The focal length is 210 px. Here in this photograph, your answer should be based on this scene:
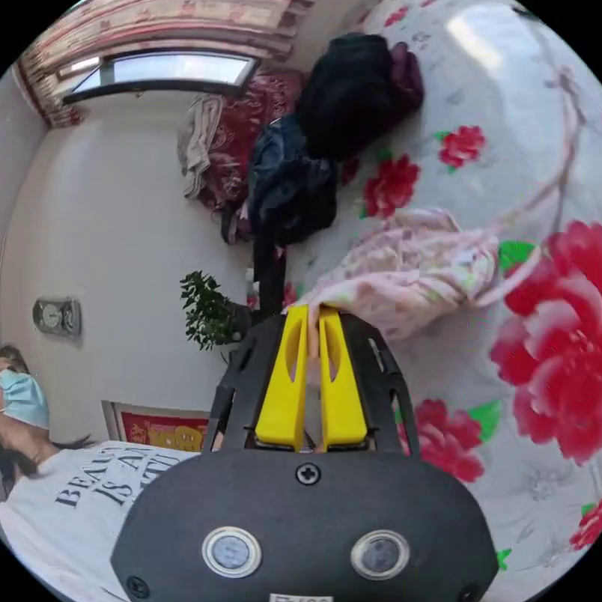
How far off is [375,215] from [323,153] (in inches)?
7.29

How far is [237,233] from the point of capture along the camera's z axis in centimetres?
123.2

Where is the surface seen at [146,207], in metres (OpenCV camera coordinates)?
(-1.061, -0.661, 1.150)

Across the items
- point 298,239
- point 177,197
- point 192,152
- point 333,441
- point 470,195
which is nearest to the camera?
point 333,441

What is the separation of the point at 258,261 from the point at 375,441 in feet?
3.605

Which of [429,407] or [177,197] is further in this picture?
[177,197]

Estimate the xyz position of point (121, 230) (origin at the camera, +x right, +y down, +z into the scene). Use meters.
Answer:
(-1.232, -0.505, 1.102)

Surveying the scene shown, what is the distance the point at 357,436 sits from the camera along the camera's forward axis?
0.182ft

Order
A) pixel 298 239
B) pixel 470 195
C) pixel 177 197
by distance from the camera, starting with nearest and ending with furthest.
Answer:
pixel 470 195
pixel 298 239
pixel 177 197

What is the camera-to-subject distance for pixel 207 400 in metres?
1.393

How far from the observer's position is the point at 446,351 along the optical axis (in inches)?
7.75

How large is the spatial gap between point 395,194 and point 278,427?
0.371 m

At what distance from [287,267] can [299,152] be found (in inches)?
16.95

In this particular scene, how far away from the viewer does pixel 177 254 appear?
1265mm

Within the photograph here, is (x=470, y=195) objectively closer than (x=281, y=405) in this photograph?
No

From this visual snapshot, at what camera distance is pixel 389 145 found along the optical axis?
1.056 ft

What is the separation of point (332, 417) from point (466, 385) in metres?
0.195

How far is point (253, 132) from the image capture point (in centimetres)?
93.0

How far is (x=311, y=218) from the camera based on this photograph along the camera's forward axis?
1.845 ft

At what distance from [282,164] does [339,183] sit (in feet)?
0.500

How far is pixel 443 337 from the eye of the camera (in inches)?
8.05

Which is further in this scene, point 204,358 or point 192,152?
point 204,358

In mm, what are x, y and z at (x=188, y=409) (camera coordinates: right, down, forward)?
(-860, 811, 1340)
